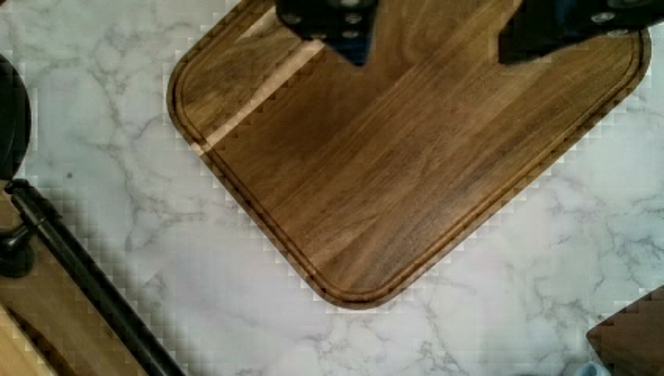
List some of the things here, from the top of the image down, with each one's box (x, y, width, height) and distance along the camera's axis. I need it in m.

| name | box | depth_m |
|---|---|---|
| wooden cutting board | [168, 0, 482, 309] | 0.451 |
| black round object | [0, 55, 31, 125] | 0.479 |
| black metal bar | [5, 180, 180, 196] | 0.396 |
| black round object | [0, 243, 36, 36] | 0.401 |
| wooden cutting board | [587, 287, 77, 89] | 0.381 |

